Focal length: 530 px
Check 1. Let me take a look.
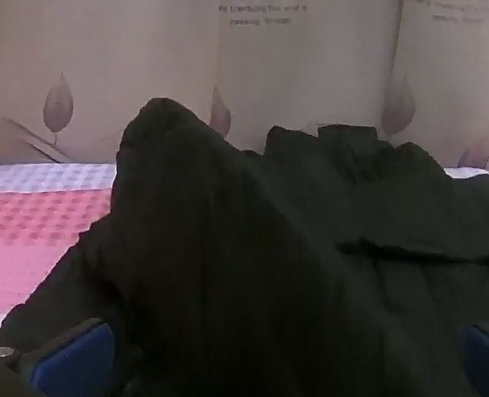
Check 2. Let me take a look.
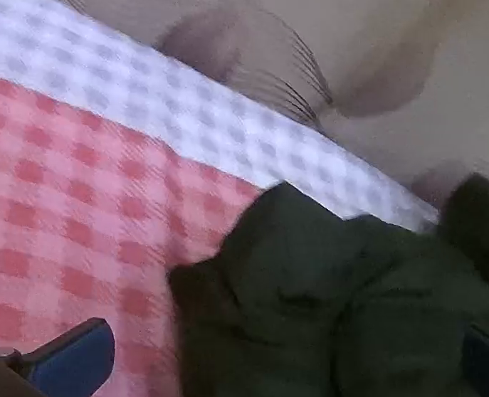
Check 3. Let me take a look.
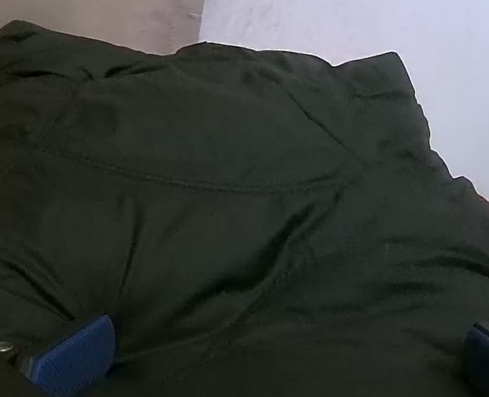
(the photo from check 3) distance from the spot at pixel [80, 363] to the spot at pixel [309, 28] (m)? Around 0.510 m, point to point.
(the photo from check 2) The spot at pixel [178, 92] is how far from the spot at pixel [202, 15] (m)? That's roughly 0.066 m.
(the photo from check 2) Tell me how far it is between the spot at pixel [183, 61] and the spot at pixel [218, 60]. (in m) My estimate is 0.027 m.
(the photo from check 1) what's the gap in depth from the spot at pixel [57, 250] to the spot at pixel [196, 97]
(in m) I'd say 0.221 m.
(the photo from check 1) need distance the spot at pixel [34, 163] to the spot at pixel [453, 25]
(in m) About 0.655 m.
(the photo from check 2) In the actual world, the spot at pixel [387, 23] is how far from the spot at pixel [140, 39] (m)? Close to 0.182 m.
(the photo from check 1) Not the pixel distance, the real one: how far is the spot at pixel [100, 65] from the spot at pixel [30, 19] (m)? Straight line: 0.131 m.
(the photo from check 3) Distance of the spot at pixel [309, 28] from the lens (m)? Its depth is about 0.558 m.
